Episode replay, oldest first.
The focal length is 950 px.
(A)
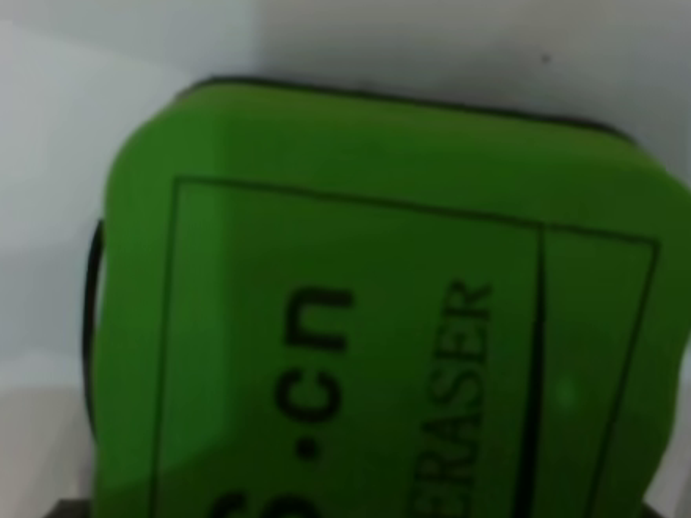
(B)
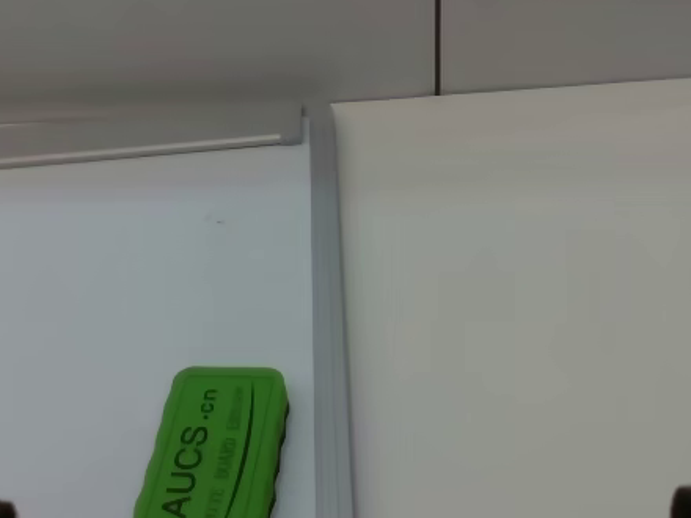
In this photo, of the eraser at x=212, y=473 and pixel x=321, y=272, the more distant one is pixel x=321, y=272.
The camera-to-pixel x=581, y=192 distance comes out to 0.59 m.
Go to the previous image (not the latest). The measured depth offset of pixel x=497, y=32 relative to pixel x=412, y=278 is 0.02 m.
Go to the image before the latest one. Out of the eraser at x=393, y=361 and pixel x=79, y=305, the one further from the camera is pixel x=79, y=305.
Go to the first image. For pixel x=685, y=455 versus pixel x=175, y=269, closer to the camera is pixel x=175, y=269.
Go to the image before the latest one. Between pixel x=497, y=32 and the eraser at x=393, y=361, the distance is 0.04 m.
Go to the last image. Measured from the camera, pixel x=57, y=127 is 0.68 m away.
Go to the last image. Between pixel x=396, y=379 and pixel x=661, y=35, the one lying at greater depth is pixel x=661, y=35.
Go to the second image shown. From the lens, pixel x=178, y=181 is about 0.62 m away.
